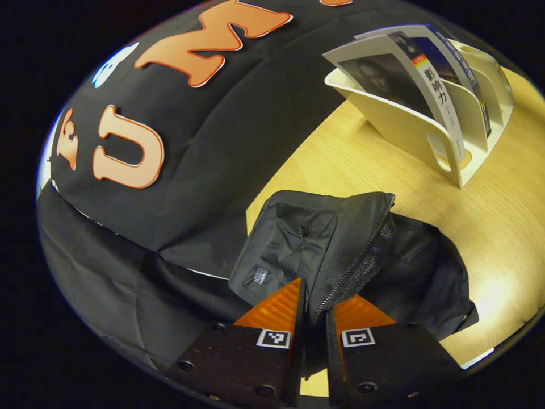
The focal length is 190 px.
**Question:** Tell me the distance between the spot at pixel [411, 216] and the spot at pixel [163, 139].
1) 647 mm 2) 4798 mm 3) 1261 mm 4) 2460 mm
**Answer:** 1

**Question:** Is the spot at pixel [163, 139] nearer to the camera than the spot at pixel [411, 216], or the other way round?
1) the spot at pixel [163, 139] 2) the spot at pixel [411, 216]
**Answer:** 2

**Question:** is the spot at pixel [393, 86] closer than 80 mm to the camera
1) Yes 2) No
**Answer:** 2

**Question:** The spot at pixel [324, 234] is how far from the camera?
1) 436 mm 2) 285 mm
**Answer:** 2

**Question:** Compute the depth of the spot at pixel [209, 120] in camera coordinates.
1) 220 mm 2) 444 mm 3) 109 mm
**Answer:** 2

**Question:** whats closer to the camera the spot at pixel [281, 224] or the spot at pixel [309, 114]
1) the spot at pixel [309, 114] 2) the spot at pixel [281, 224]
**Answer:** 2

